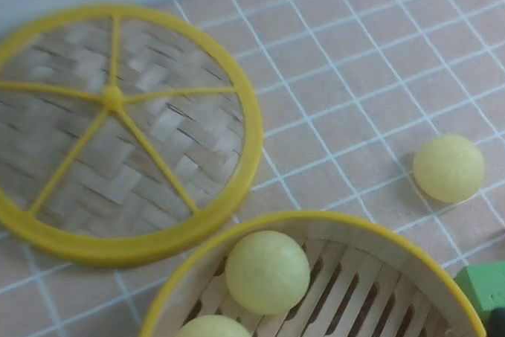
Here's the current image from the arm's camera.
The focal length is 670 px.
What's smaller in real life, the steamer basket at column 112, row 128 or the melon ball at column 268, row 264?
Answer: the melon ball
Which way in the image, up or down, should the robot move the melon ball to put it at the steamer basket at column 112, row 128?
Answer: up
In the camera view, which way is the steamer basket at column 112, row 128 from the melon ball: left or right?
Answer: left
